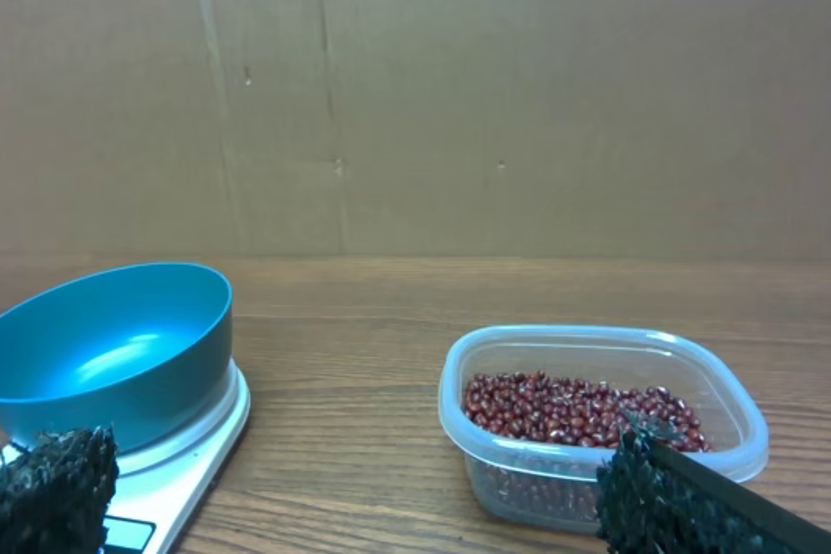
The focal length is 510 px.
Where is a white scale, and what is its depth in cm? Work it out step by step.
Pixel: (171, 468)
Opposite edges: (148, 444), (210, 484)
Apparent size = √((210 - 148)² + (484 - 444)²) = 74 px
Actual size ≈ 4.5 cm
Distance = focal length × actual size / apparent size = 510 × 4.5 / 74 = 31.0 cm
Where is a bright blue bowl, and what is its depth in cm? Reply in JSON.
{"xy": [105, 356], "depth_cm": 39.4}
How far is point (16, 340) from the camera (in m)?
0.350
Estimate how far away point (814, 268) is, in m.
0.532
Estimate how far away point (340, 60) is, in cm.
56.4
